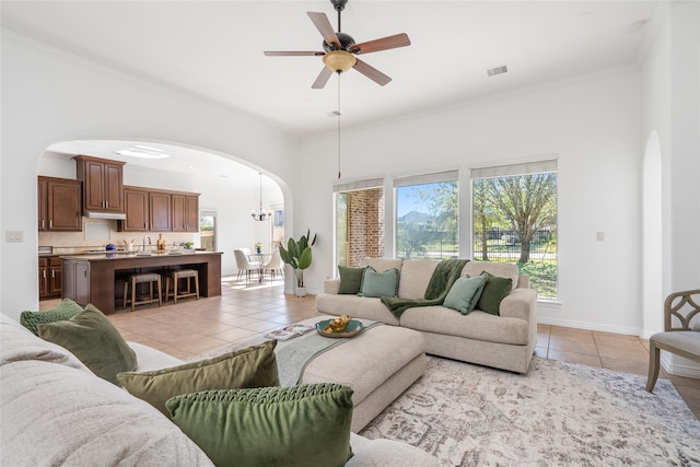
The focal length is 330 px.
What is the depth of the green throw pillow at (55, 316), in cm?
173.6
